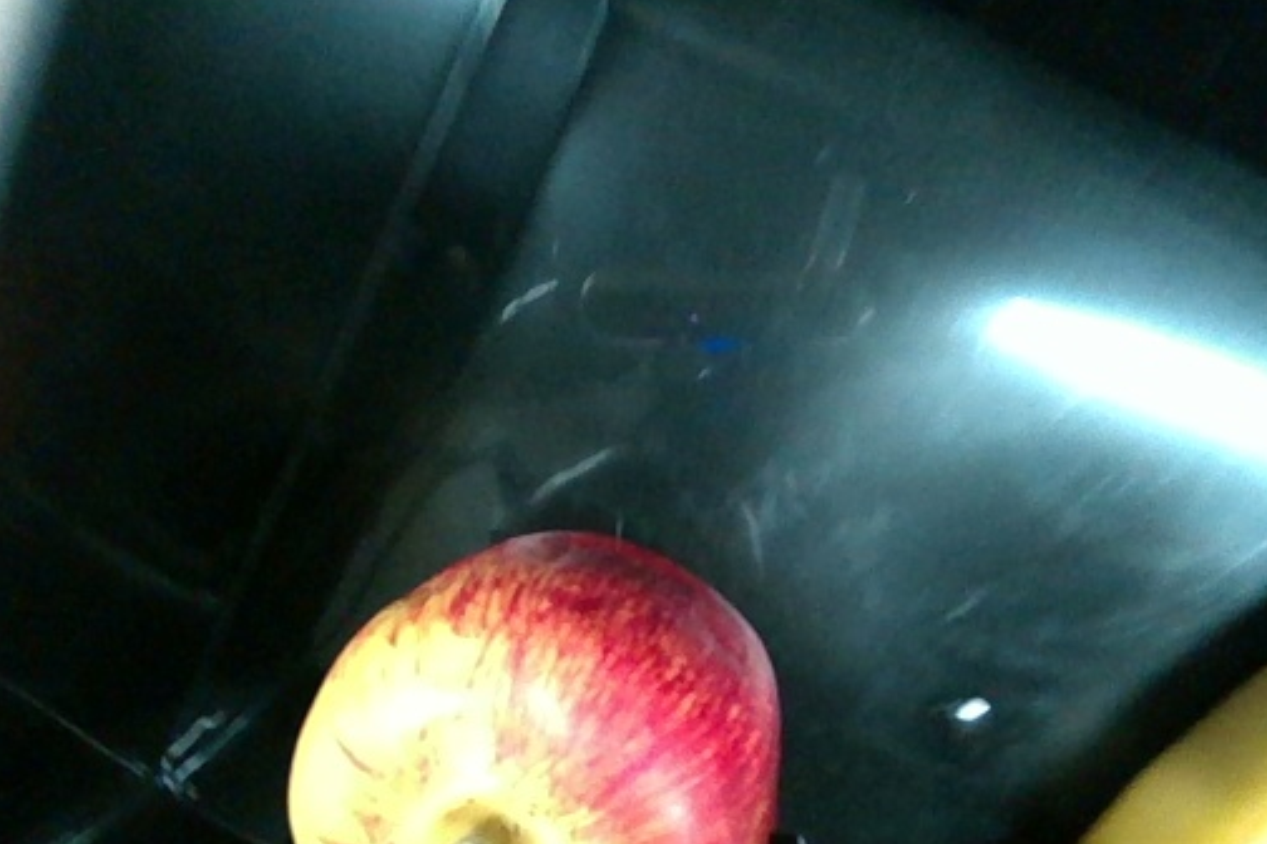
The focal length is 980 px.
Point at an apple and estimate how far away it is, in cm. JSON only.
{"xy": [536, 754], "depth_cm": 11.7}
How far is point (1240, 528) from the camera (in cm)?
18.4
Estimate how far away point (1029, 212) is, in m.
0.177
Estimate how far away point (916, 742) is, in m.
0.203
